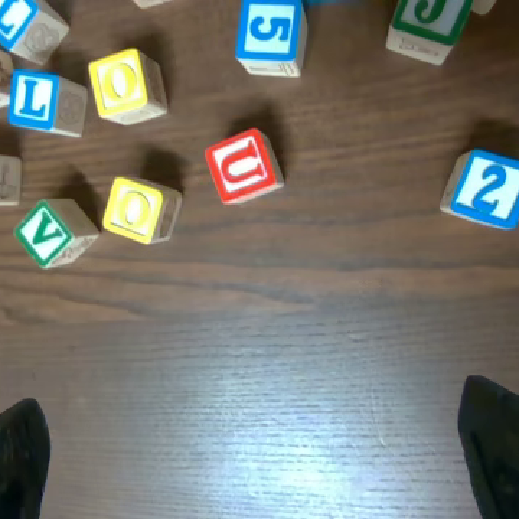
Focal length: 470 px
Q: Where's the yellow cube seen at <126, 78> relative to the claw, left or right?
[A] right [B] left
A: B
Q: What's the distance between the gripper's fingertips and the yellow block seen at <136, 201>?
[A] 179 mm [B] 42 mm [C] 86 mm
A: A
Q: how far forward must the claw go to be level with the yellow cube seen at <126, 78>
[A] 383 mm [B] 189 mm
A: B
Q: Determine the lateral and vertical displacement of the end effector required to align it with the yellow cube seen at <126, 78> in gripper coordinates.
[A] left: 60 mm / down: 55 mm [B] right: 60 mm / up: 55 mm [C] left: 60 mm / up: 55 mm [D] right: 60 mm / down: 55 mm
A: C
